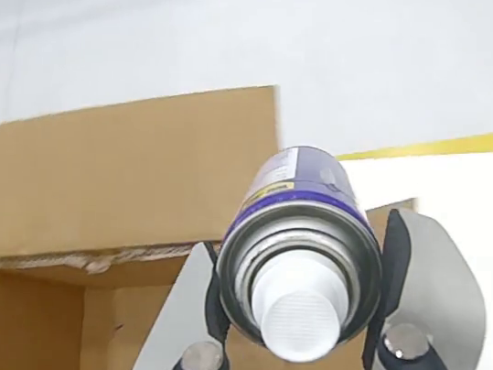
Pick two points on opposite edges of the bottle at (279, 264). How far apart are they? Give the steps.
Real size ≈ 3.8 cm
Opposite edges: (221, 292), (368, 223)
Apparent size = √((368 − 221)² + (292 − 223)²) = 162 px
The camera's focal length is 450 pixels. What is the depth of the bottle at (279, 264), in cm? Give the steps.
Depth = focal length × real size ÷ apparent size = 450 × 3.8 ÷ 162 = 10.6 cm
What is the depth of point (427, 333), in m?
0.087
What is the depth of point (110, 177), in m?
0.377
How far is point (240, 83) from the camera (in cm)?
127.7
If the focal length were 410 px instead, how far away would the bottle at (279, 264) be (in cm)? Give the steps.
Depth = focal length × real size ÷ apparent size = 410 × 3.8 ÷ 162 = 9.6 cm
